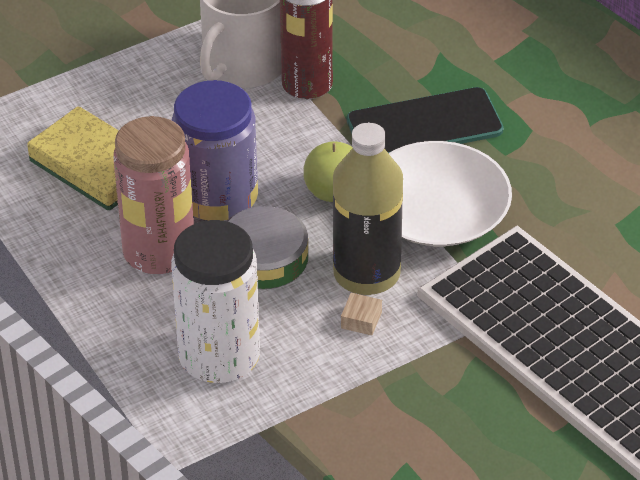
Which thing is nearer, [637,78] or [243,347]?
[243,347]

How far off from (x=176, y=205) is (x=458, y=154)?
312 mm

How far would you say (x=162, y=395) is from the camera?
2.047m

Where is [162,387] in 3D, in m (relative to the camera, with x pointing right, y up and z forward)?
(-0.144, -0.135, 2.054)

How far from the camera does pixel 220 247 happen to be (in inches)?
77.74

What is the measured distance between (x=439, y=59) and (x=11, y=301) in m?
0.871

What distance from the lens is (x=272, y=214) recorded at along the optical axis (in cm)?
216.0

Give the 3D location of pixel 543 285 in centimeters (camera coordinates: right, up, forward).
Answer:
(21.1, -4.3, 211.7)

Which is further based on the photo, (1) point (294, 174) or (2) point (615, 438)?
(1) point (294, 174)

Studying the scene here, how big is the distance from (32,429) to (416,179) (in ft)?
2.544

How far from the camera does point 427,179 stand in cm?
223.5

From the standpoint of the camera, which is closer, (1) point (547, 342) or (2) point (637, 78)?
(1) point (547, 342)

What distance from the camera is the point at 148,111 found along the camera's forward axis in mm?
2315

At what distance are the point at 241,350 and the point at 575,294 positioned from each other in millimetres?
325

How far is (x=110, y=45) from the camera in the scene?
7.837 ft

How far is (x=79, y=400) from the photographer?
1.460 metres

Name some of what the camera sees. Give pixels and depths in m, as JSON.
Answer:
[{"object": "bottle", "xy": [367, 215], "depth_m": 2.057}, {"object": "keyboard", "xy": [550, 336], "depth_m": 2.072}]

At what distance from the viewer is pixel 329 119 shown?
230.6 cm
